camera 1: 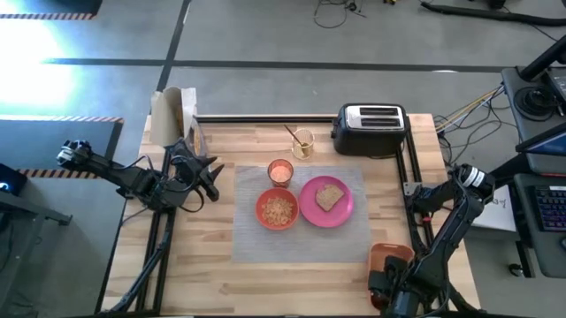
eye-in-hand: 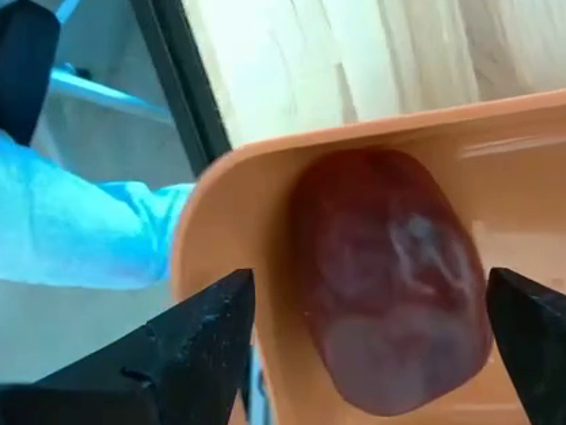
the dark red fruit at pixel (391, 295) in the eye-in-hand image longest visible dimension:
7.8 centimetres
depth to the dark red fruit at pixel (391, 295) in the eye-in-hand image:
11.9 centimetres
